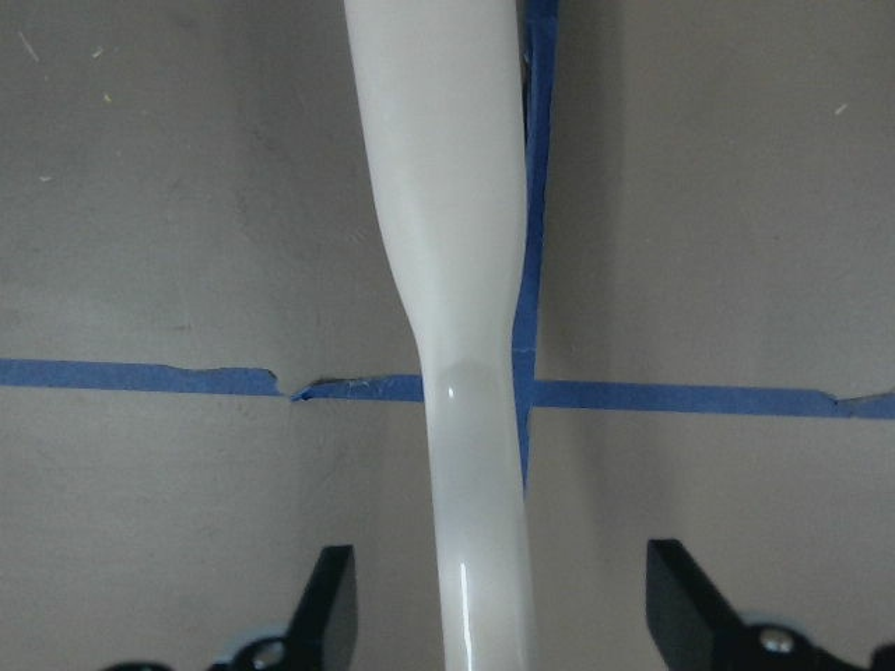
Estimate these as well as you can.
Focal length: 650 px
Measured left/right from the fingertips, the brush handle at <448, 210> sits 1.3 centimetres left.
